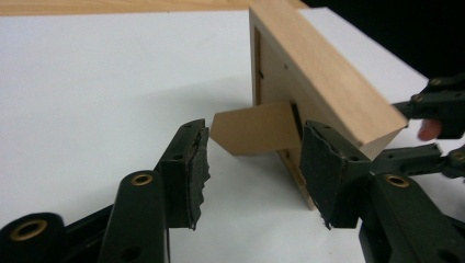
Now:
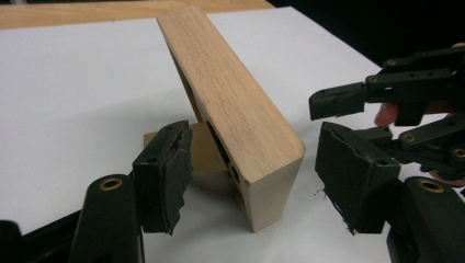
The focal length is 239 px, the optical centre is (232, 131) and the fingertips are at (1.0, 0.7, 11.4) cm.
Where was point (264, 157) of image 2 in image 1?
[372, 124]
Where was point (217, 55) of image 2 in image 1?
[314, 40]
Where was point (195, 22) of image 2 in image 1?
[287, 11]
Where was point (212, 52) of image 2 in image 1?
[308, 37]
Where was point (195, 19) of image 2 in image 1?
[286, 8]
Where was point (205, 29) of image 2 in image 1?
[297, 17]
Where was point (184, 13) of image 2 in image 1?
[275, 3]
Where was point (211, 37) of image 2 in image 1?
[304, 25]
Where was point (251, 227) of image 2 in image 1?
[308, 205]
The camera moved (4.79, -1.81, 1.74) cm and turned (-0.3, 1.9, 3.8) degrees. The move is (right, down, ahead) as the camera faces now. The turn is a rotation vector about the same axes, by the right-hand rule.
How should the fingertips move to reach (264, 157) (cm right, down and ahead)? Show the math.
Same point in image 1: (372, 124)
Lens distortion: small
Without the rotation = (372, 124) rotated by (0.3, -1.9, -3.8) degrees = (361, 114)
Parallax in x = 361 - 264 = 97 px
Pixels from centre = 361 - 232 = 129 px
Depth = (focal length * move right - pixels from centre * move ahead) / parallax = (239 * 4.79 - 129 * 1.74) / 97 = (1144.81 - 224.46) / 97 = 920.35 / 97 = 9.5 cm
Right of the camera = (x - centre x) * depth / focal length = (264 - 232) * 9.5 / 239 = 1.3 cm
Down from the camera = (y - centre y) * depth / focal length = (157 - 131) * 9.5 / 239 = 1.0 cm
Offset = (right, down, depth) - fingertips = (1.3, 1.0, 9.5) - (1.0, 0.7, 11.4) = (0.3, 0.3, -1.9) cm
Between the fingers? yes
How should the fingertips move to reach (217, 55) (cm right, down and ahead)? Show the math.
Same point in image 1: (314, 40)
Lens distortion: small
Without the rotation = (314, 40) rotated by (0.3, -1.9, -3.8) degrees = (299, 35)
Parallax in x = 299 - 217 = 82 px
Pixels from centre = 299 - 232 = 67 px
Depth = (focal length * move right - pixels from centre * move ahead) / parallax = (239 * 4.79 - 67 * 1.74) / 82 = (1144.81 - 116.58) / 82 = 1028.23 / 82 = 12.5 cm
Right of the camera = (x - centre x) * depth / focal length = (217 - 232) * 12.5 / 239 = -0.8 cm
Down from the camera = (y - centre y) * depth / focal length = (55 - 131) * 12.5 / 239 = -4.0 cm
Offset = (right, down, depth) - fingertips = (-0.8, -4.0, 12.5) - (1.0, 0.7, 11.4) = (-1.8, -4.7, 1.1) cm
Between the fingers? no
